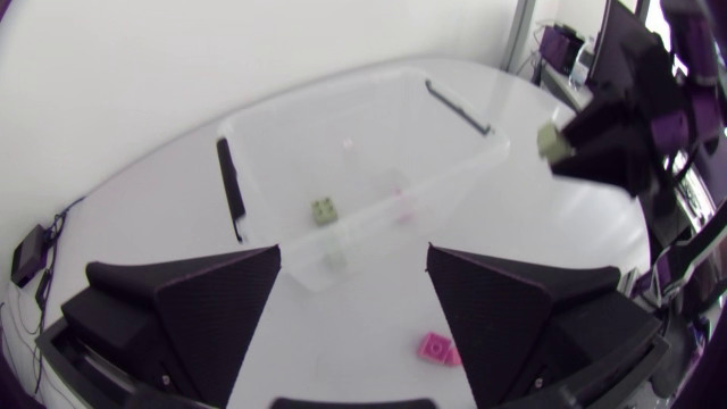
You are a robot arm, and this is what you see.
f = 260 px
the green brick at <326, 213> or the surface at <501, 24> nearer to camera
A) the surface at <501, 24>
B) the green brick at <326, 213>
B
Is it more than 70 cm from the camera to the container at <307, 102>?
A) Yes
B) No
B
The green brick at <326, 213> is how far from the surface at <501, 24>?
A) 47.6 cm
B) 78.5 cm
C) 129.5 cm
C
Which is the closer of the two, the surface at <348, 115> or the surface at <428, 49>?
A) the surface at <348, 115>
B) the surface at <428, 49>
A
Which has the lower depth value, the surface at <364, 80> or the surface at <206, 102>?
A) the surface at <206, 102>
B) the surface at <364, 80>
B
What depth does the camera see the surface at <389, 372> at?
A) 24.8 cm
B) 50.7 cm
A
